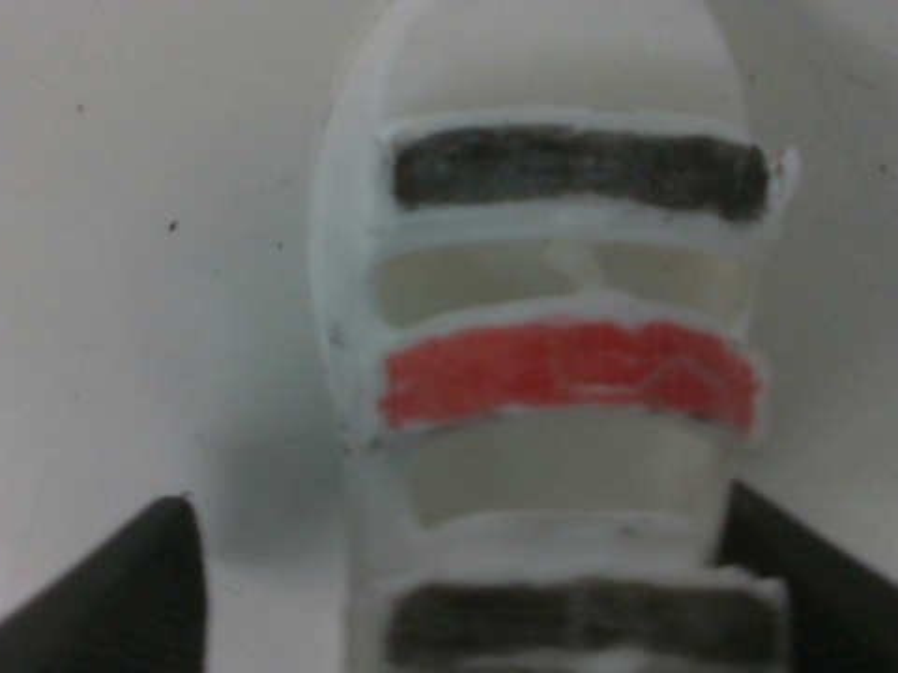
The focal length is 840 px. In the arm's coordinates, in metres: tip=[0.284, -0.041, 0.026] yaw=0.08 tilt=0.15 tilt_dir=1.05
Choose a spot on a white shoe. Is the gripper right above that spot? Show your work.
White shoe: pixel (560, 376)
Where the gripper would land: (442, 494)
Gap right in the image ≈ 0.009 m
Gap up in the image ≈ 0.031 m
Image right, in the arm's axes = (cos(yaw), sin(yaw)) = (cos(0.08), sin(0.08)) = (0.997, 0.080)
Image up, in the arm's axes = (-sin(yaw), cos(yaw)) = (-0.080, 0.997)
Move = gap right × image right + gap up × image up = 0.009 × (0.997, 0.080) + 0.031 × (-0.080, 0.997) = (0.006, 0.032) m
Goal = tip + move = (0.284, -0.041) + (0.006, 0.032) = (0.290, -0.009) m
Distance to move = √(0.006² + 0.032²) = 0.033 m
Lined up (within 0.02 m)? 0.033 ≥ 0.02, so no
